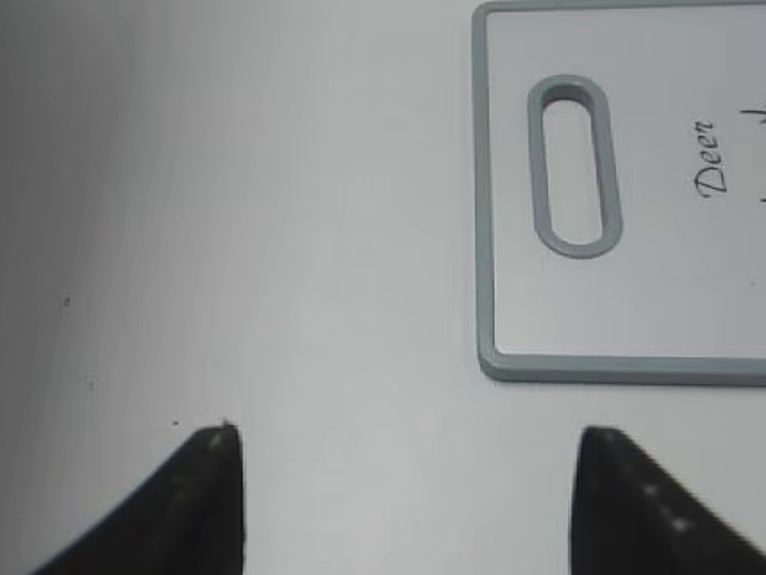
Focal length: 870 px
Give me the side offset to the board at pixel x=707, y=286, measured from the fingertips. Answer in cm. Positive means right.
14

What distance separates the board at pixel x=707, y=286 from the camera? Answer in cm.
39

